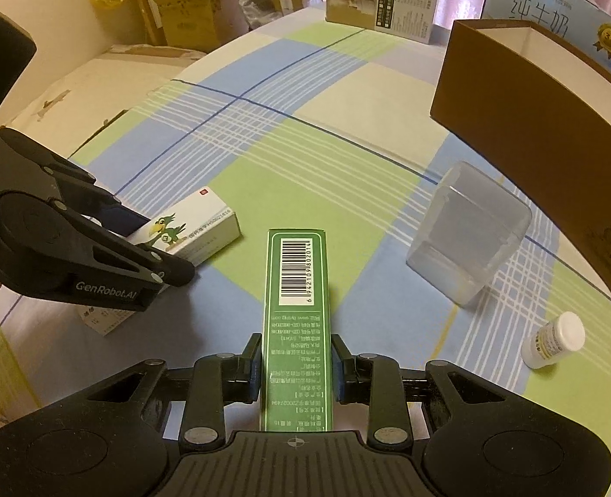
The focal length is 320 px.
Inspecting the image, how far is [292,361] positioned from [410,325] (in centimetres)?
11.0

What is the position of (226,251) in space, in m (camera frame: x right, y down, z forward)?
(-0.057, 0.002, 0.230)

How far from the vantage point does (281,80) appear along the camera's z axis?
35.8cm

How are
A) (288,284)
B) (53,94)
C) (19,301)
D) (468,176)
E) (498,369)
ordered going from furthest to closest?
1. (53,94)
2. (19,301)
3. (498,369)
4. (468,176)
5. (288,284)

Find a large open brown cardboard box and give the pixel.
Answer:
[557,116]

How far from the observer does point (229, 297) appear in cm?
21.0

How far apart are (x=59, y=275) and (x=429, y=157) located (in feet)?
0.989

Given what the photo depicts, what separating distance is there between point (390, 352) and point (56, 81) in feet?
6.148

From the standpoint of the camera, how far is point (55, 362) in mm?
179

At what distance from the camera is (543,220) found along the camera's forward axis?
0.250 m

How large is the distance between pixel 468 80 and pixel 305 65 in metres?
0.215

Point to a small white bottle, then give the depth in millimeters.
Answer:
(554,339), 151 millimeters

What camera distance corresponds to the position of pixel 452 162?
0.935 ft

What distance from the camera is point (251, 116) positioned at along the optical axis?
319 millimetres

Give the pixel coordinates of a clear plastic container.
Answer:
(469, 233)

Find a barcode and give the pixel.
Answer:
(296, 271)

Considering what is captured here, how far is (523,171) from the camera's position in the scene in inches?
10.04

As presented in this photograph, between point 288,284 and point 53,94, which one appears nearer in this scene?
point 288,284

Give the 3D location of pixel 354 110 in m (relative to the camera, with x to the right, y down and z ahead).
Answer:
(0.053, -0.147, 0.323)

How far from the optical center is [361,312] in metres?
0.205

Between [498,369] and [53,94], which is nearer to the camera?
[498,369]
